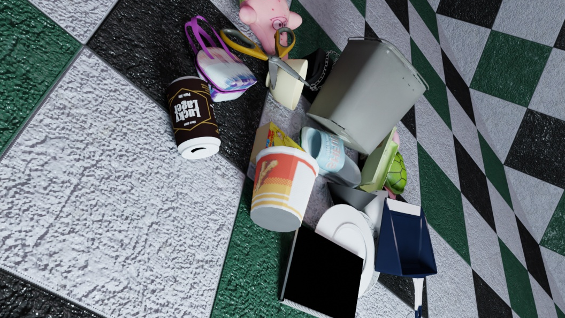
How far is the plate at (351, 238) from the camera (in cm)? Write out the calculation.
Endpoints: (328, 208), (376, 280)
True size ≈ 18.7 cm
Size in the image = √((376 − 328)² + (280 − 208)²) = 87 px
Focal length ≈ 490 px
Distance = focal length × true size ÷ size in the image = 490 × 18.7 ÷ 87 = 105.3 cm
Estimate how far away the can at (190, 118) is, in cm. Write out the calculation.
Endpoints: (184, 76), (201, 158)
True size ≈ 14.3 cm
Size in the image = √((201 − 184)² + (158 − 76)²) = 84 px
Distance = focal length × true size ÷ size in the image = 490 × 14.3 ÷ 84 = 83.4 cm
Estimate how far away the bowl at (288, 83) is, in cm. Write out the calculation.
Endpoints: (289, 59), (289, 110)
True size ≈ 11.6 cm
Size in the image = 110 − 59 = 51 px
Distance = focal length × true size ÷ size in the image = 490 × 11.6 ÷ 51 = 111.5 cm
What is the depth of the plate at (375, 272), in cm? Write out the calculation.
Endpoints: (364, 211), (368, 291)
True size ≈ 18.0 cm
Size in the image = √((368 − 364)² + (291 − 211)²) = 80 px
Distance = focal length × true size ÷ size in the image = 490 × 18.0 ÷ 80 = 110.2 cm
